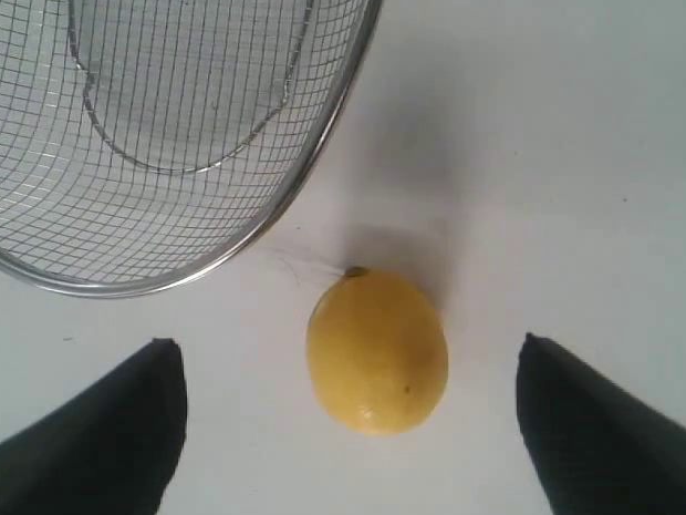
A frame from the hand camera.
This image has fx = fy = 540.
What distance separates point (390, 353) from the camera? Maybe 8.2 inches.
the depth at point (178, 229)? Roughly 11.0 inches.
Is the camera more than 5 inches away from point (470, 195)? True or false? true
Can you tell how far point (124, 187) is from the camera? 11.2 inches.
